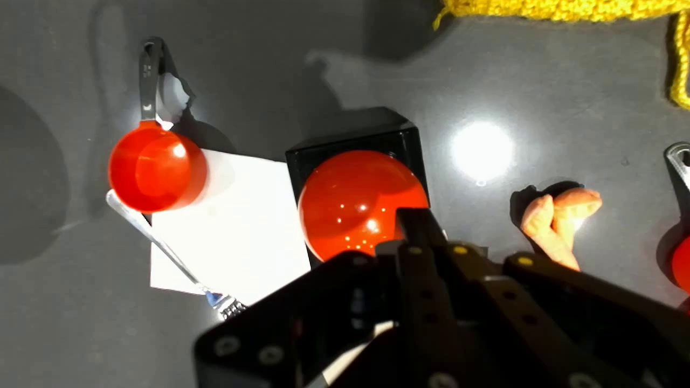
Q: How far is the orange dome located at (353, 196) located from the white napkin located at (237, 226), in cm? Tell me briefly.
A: ~16.8 centimetres
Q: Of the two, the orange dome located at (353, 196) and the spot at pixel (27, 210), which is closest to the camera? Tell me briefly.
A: That would be the orange dome located at (353, 196).
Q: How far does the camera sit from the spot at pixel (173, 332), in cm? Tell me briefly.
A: The spot at pixel (173, 332) sits about 42.0 centimetres away.
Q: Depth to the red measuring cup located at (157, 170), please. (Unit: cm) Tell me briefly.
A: Looks like 36.7 centimetres.
